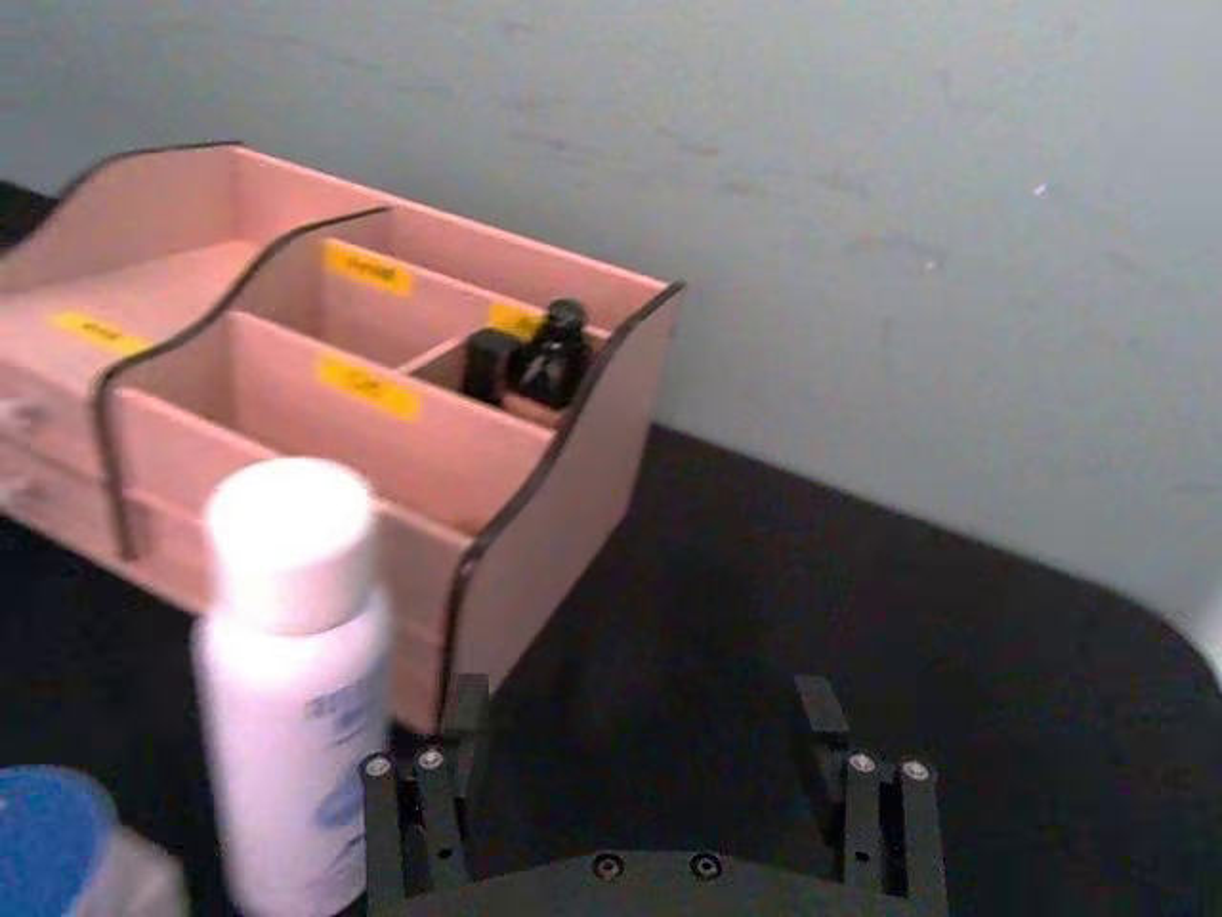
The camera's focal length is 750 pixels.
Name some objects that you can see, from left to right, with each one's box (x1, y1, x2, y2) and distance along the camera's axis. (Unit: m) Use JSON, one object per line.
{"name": "pink desk organizer", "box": [0, 143, 680, 732], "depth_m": 0.352}
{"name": "white plastic bottle", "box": [193, 458, 390, 917], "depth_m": 0.165}
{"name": "small black bottle", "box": [510, 298, 592, 411], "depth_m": 0.296}

